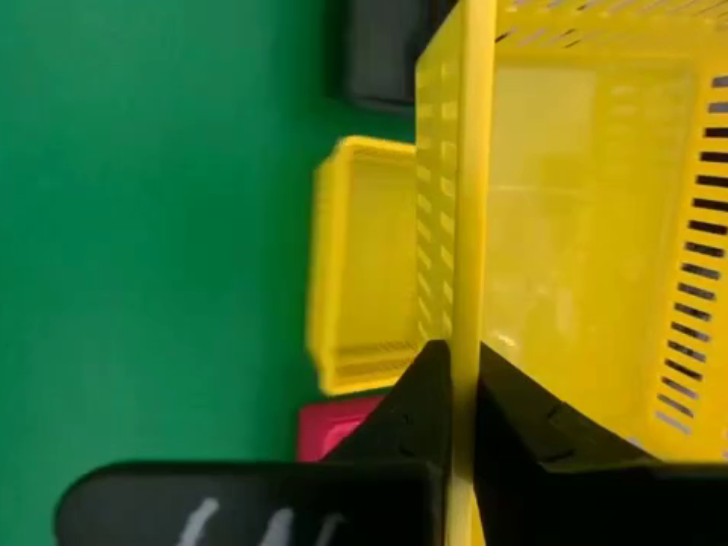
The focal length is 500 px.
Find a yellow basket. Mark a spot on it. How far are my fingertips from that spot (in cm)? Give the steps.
Where the fingertips would meet: at (453, 358), depth ≈ 10.9 cm
Yellow basket: at (363, 335), depth ≈ 35.7 cm
Ahead = object depth - fingertip depth = 35.7 - 10.9 = 24.8 cm
Right of the fingertips ≈ -4.1 cm
Down from the fingertips ≈ 2.6 cm
Total distance = √(ahead² + right² + down²) = √(24.8² + (-4.1)² + 2.6²) = 25.3 cm
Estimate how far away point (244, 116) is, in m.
0.29
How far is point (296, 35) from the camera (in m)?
0.30
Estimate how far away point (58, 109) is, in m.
0.24
